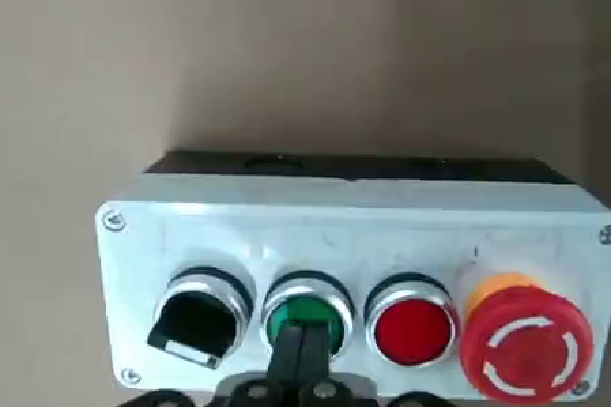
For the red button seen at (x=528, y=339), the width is 3.8cm.
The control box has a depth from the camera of 16.8cm.
